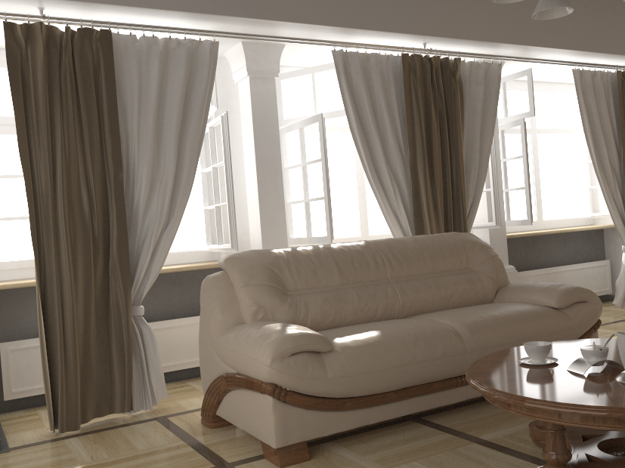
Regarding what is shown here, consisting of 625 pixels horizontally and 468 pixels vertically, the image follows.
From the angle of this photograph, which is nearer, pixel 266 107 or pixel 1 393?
pixel 1 393

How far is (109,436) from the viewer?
3.49 metres

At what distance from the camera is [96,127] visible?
148 inches

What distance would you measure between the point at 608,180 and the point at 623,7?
1518mm

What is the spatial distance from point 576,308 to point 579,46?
9.18 ft

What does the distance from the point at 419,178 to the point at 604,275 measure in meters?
3.06

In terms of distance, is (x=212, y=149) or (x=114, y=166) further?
(x=212, y=149)

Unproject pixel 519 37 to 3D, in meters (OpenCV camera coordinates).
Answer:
(1.62, -1.54, 5.19)

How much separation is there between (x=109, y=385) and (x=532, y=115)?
4.03 meters

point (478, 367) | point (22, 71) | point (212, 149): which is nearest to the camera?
point (478, 367)

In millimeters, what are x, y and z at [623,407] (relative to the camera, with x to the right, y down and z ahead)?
(923, 514, 1960)

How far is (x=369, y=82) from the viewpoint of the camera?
4749 mm

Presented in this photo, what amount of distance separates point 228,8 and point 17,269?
7.01ft

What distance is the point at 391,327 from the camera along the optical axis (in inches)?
129

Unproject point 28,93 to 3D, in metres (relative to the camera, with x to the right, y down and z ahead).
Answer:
(-1.52, -0.75, 3.63)

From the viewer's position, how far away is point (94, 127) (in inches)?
148

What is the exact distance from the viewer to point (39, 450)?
3.36 m

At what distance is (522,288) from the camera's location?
394 cm

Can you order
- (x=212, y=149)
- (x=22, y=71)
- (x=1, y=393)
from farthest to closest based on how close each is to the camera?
(x=212, y=149)
(x=1, y=393)
(x=22, y=71)

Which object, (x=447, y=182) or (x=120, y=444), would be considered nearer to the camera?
(x=120, y=444)

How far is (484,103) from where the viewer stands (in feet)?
17.3

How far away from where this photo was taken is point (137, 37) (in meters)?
4.33

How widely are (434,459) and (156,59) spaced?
8.93 ft
